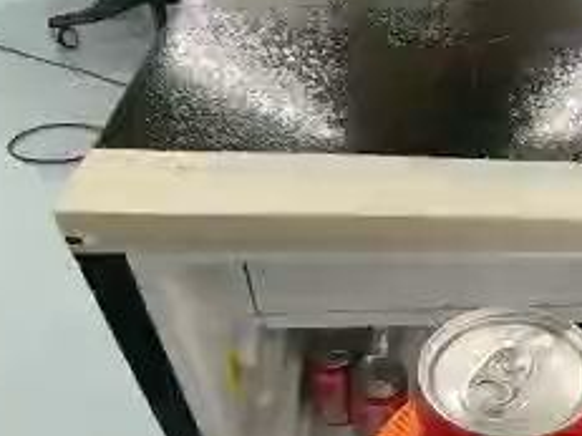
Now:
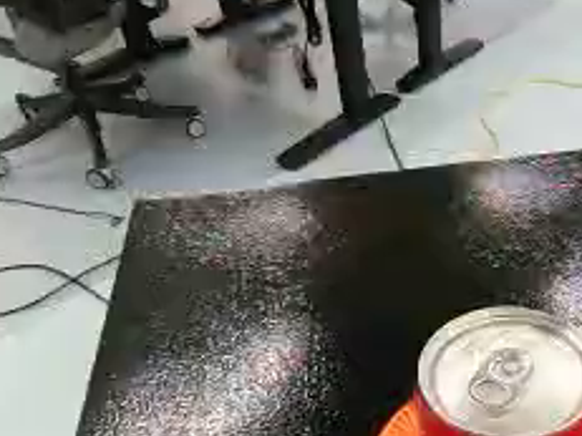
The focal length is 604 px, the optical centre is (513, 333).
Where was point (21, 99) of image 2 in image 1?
out of view
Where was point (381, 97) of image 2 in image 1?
hidden
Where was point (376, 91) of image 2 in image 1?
hidden
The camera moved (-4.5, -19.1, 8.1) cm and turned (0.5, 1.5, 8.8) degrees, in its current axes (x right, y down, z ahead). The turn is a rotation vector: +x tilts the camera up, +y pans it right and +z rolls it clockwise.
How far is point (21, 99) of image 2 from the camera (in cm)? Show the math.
Same point in image 1: out of view, so can't triangulate
Depth by eye ≈ 198.6 cm
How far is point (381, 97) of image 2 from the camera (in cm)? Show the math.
Same point in image 1: hidden, so can't triangulate
Depth by eye ≈ 225.7 cm
